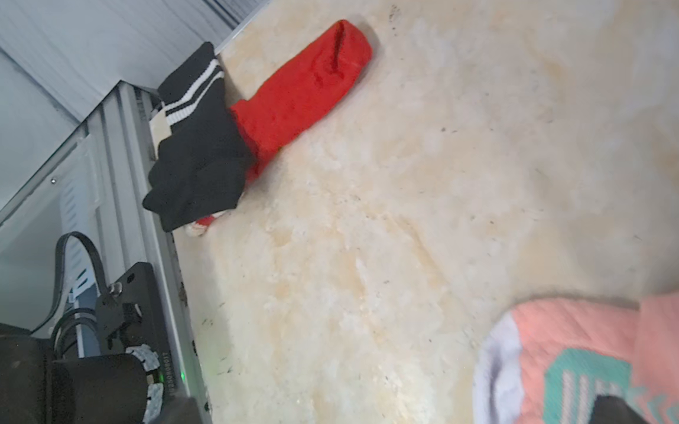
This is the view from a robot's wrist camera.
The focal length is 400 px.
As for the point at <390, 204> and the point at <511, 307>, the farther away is the point at <390, 204>.
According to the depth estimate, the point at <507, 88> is 9 inches from the camera.
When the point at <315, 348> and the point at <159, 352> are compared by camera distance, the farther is the point at <159, 352>.
